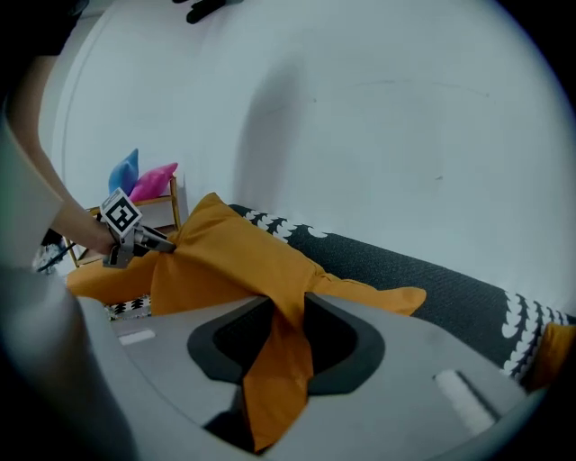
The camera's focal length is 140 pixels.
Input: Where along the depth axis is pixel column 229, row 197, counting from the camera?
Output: 52.1 centimeters
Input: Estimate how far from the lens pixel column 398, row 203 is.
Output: 17.8 centimeters
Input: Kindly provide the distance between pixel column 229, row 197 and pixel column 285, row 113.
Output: 37.3 centimeters
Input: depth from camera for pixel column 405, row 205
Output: 17.1 centimeters
